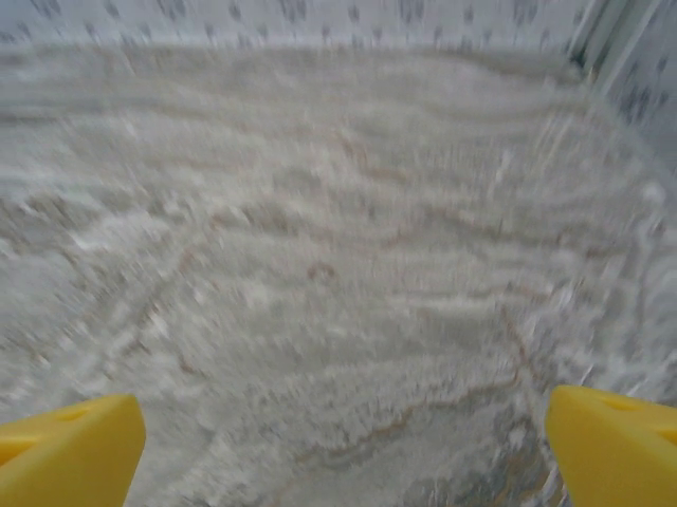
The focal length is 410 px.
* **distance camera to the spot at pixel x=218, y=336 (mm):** 199
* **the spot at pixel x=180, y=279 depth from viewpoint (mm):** 219
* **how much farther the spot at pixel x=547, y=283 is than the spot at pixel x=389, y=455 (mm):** 57
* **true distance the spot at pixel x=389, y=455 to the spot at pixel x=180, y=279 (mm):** 136
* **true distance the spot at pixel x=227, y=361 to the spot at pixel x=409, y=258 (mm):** 111
